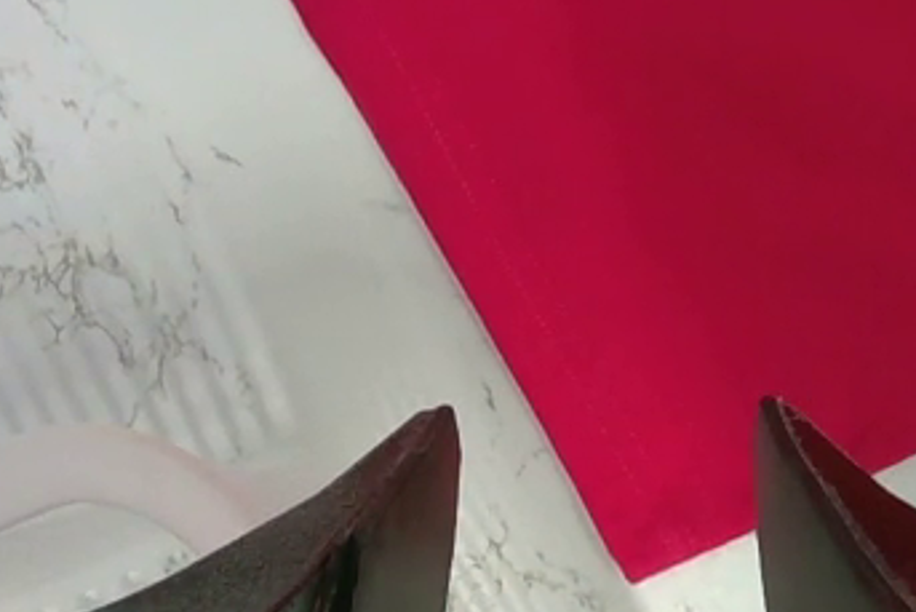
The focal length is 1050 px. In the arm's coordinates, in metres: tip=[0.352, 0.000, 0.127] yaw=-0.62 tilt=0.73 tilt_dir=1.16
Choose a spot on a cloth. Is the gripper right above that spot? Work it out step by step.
Cloth: at (861, 38)
Where the gripper would land: (690, 299)
Error right in the picture ≈ 0.039 m
Error up in the picture ≈ 0.061 m
Picture right, in the arm's axes = (cos(yaw), sin(yaw)) = (cos(-0.62), sin(-0.62)) = (0.814, -0.581)
Picture up, in the arm's axes = (-sin(yaw), cos(yaw)) = (0.581, 0.814)
Move = error right * picture right + error up * picture up = 0.039 * (0.814, -0.581) + 0.061 * (0.581, 0.814) = (0.067, 0.027) m
New position = tip + move = (0.352, 0.000) + (0.067, 0.027) = (0.419, 0.027) m
Length of the move = sqrt(0.067^2 + 0.027^2) = 0.072 m
Lined up (within 0.02 m)? 0.072 >= 0.02, so no
